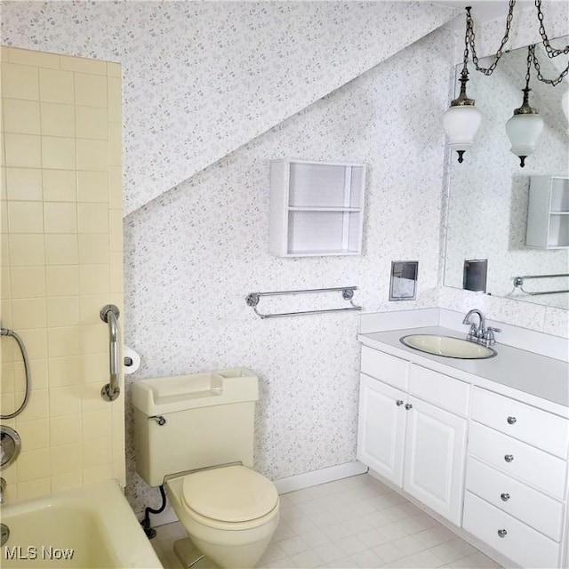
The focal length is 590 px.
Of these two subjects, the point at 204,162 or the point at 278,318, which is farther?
the point at 278,318

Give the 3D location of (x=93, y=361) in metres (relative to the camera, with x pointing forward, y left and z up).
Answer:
(2.18, 0.70, -0.28)

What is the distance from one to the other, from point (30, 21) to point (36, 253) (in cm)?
79

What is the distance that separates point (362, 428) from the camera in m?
3.15

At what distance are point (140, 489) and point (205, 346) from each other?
702 millimetres

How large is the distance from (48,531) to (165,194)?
1.38m

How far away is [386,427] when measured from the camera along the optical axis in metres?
2.97

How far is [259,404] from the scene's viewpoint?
2.94m

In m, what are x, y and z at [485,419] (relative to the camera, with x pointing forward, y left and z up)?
(2.41, -0.82, -0.55)

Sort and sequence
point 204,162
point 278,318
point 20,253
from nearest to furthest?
point 20,253, point 204,162, point 278,318

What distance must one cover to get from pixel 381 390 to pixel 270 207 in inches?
42.4

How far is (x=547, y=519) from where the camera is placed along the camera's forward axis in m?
2.17

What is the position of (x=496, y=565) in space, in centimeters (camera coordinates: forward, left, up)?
(249, -90, -119)

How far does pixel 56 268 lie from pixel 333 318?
4.86 feet

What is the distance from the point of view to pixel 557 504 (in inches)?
84.0

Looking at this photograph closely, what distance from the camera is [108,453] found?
2.25m

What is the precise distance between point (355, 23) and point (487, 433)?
6.04 ft

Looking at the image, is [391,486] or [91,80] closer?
[91,80]

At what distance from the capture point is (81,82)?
205 centimetres

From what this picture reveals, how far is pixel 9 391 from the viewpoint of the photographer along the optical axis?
2035 mm

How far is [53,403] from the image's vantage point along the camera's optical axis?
2.12 meters

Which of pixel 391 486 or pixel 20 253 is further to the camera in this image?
pixel 391 486

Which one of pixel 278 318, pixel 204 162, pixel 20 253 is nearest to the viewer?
pixel 20 253
